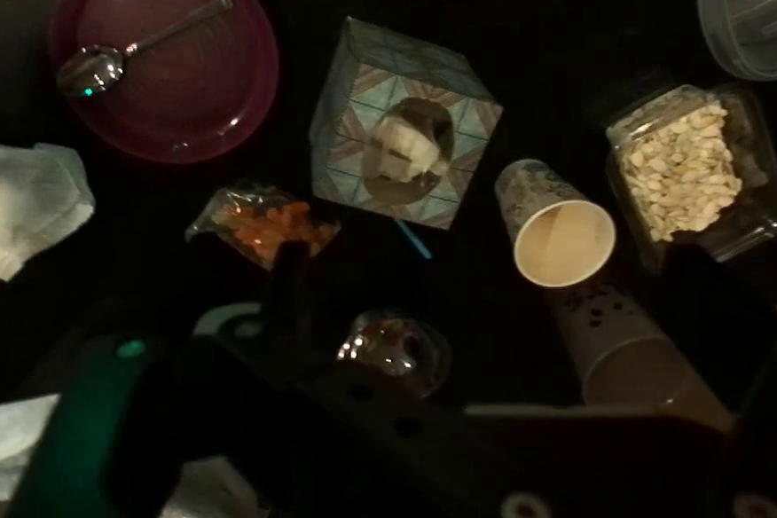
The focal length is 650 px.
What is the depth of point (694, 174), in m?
0.64
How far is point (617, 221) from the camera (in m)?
0.69
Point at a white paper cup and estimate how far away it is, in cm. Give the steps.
Pixel: (561, 226)
Endpoints: (496, 191), (598, 269)
Size in pixels = √((598 − 496)² + (269 − 191)²) = 128 px
Actual size ≈ 11.8 cm
Distance = focal length × actual size ÷ size in pixels = 650 × 11.8 ÷ 128 = 59.9 cm
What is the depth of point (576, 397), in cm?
81.1
